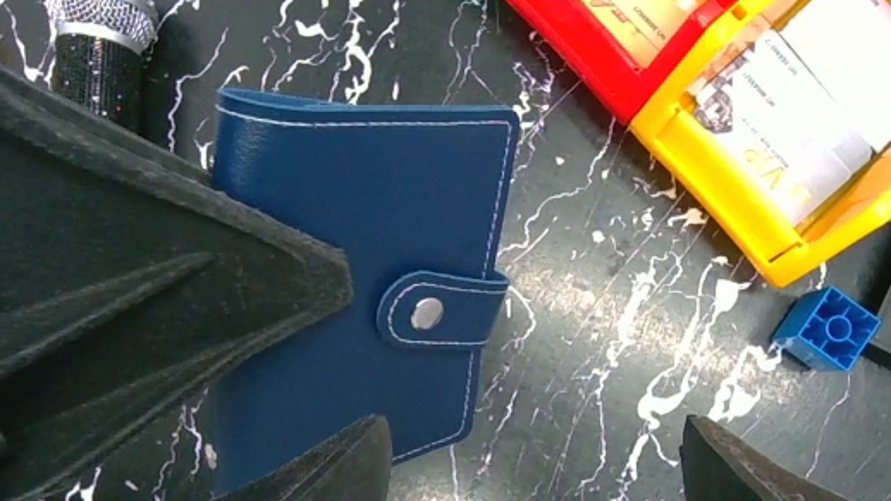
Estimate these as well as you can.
Would you disagree or agree with calling it a mistake to say the small blue block at x=828, y=329 is left of the gripper from the camera's view?
A) agree
B) disagree
A) agree
If the camera image were accidentally flipped horizontally twice, which side of the gripper would the small blue block at x=828, y=329 be on, right or left?
A) left
B) right
B) right
